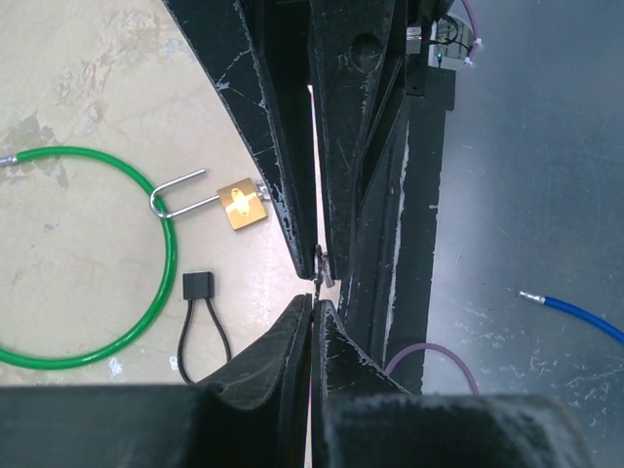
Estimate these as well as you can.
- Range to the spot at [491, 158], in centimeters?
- 55.8cm
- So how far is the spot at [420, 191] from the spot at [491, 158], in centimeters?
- 11.4cm
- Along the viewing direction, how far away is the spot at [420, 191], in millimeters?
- 545mm
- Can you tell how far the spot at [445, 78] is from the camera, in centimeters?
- 58.6cm
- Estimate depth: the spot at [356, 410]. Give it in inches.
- 1.3in
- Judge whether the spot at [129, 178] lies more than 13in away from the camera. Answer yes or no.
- yes
